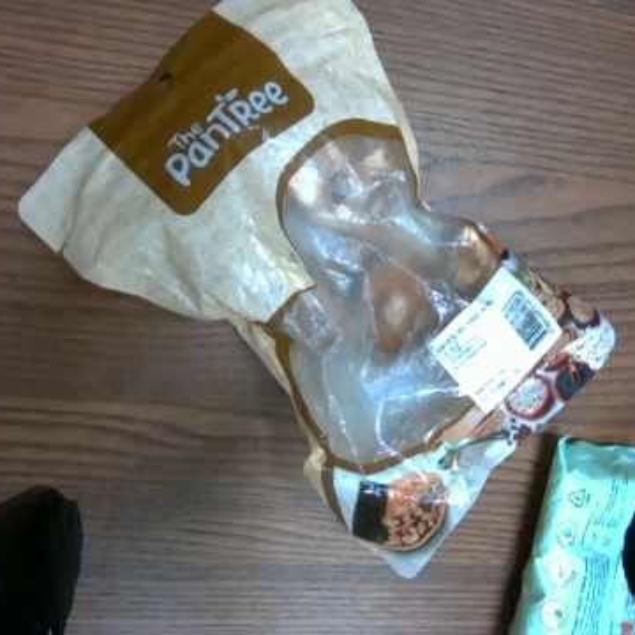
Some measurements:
**Question:** Which way and how far, horizontally and vertically, to line the fingers up with the mint-green foil packet? Report lengths in centimeters. No need to be exact.
**Answer:** The in-plane displacement between the gripper axis and the mint-green foil packet amounts to 11cm to the right and 16cm down.

**Question:** Is the barcode at (528, 318) inside 21cm of the manipulator's finger tips? (yes/no)
**Answer:** Yes

**Question:** Question for the scene: gripper goes 8cm ahead in its facing direction — is the mint-green foil packet still beyond it? (yes/no)
**Answer:** Yes

